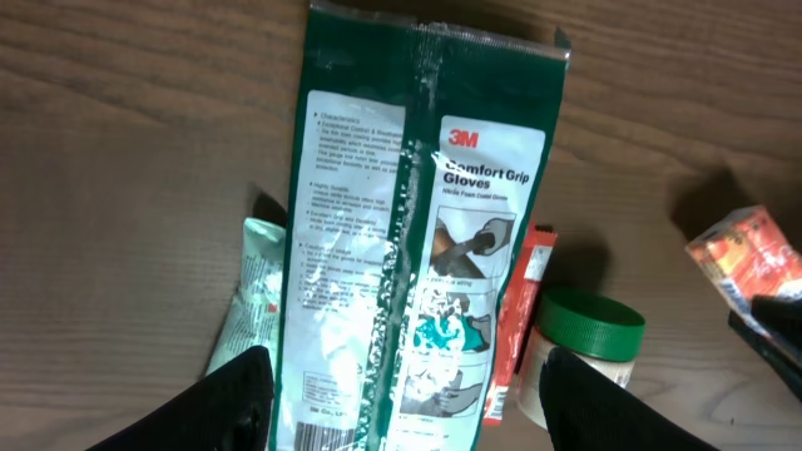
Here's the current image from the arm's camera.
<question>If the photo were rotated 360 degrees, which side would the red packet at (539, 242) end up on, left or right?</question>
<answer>right</answer>
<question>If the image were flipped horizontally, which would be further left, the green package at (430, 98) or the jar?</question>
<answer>the jar</answer>
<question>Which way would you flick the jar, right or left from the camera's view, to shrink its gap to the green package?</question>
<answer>left</answer>
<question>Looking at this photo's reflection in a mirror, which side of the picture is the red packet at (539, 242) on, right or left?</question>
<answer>left</answer>
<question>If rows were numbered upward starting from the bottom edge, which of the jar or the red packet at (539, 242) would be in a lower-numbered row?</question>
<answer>the jar</answer>
